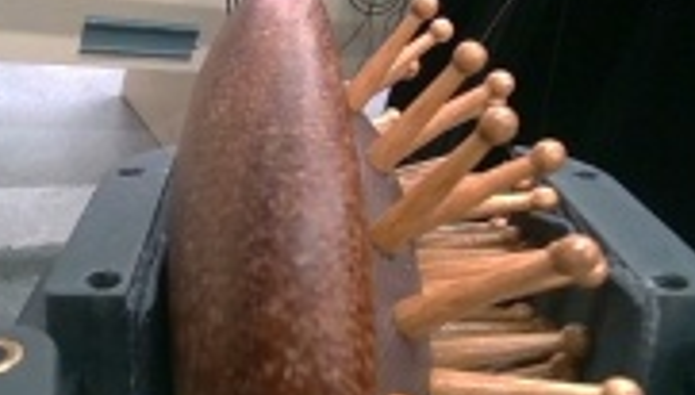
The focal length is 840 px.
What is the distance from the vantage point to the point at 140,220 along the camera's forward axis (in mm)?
91

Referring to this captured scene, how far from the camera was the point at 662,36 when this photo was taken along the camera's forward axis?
4.530ft

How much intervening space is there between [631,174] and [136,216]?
1.427m

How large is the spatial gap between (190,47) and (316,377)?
1460 mm

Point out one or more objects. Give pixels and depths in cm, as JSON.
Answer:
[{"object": "brown wooden hairbrush", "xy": [278, 343], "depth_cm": 6.9}]

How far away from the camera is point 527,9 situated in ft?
4.364

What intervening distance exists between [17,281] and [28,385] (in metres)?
1.394

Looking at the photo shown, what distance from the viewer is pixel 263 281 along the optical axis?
72 mm

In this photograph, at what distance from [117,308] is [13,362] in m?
0.011

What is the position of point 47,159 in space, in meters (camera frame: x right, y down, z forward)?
(-0.628, -0.080, 1.687)

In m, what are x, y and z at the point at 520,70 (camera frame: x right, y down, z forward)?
(0.277, -0.208, 1.390)

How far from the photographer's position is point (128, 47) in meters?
1.409

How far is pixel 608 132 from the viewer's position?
1.468m

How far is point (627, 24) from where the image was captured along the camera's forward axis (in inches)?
56.32

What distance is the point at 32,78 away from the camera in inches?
77.48
